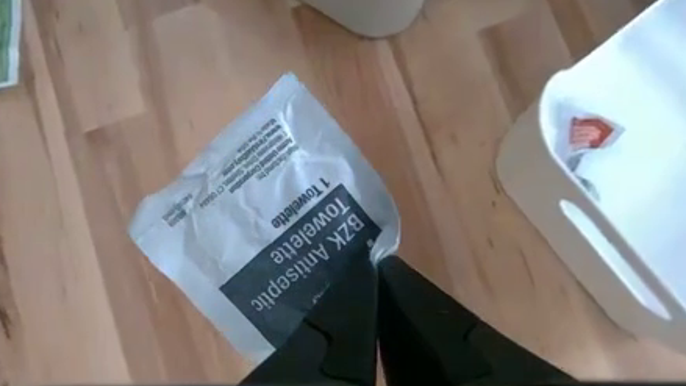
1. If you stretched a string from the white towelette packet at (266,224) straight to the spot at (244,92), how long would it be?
160 millimeters
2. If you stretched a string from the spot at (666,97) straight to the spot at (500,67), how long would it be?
85 millimeters
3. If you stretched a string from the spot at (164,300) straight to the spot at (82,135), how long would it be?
96 millimeters
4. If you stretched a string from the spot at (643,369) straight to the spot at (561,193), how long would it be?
118 millimeters
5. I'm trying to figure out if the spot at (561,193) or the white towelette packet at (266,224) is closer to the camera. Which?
The white towelette packet at (266,224)
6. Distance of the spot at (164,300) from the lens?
248 millimeters
